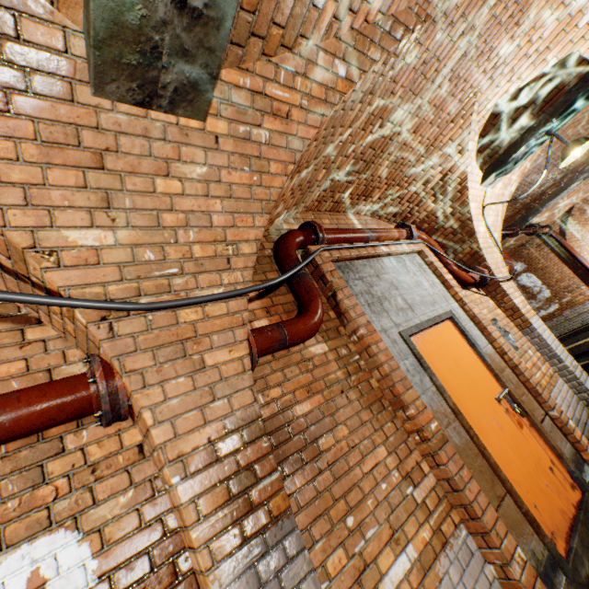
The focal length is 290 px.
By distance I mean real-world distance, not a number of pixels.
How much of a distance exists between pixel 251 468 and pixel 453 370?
255 centimetres

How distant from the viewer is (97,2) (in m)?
1.15

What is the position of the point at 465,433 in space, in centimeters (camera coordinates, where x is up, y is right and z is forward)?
(-127, 155, 267)

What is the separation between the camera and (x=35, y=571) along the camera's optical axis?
1.18 m

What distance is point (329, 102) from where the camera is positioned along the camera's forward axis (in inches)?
88.3

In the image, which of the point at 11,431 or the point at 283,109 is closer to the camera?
the point at 11,431

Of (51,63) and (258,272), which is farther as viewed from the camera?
(258,272)

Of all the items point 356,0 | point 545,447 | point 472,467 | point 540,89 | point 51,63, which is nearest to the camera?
point 51,63

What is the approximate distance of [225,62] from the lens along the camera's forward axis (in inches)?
65.9

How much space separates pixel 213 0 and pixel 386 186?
3.27 meters

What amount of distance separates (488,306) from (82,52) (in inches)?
216

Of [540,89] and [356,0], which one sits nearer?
[356,0]

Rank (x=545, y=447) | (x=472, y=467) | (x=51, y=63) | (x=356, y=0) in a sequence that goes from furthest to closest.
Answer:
(x=545, y=447) > (x=472, y=467) > (x=356, y=0) > (x=51, y=63)

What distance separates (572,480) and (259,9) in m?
4.85

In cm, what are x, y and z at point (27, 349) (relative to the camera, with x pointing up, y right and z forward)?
(-30, -144, 159)

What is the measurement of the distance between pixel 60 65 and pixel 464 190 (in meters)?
4.68

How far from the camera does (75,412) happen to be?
1413 mm

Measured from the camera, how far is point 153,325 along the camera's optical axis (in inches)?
62.1

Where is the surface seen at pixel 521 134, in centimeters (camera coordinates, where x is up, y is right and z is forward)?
(221, 314, 407)

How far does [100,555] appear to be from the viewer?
4.22 feet

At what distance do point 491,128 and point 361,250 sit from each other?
244 centimetres

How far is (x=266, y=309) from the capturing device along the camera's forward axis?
8.32ft

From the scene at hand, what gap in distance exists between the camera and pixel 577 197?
1043 centimetres
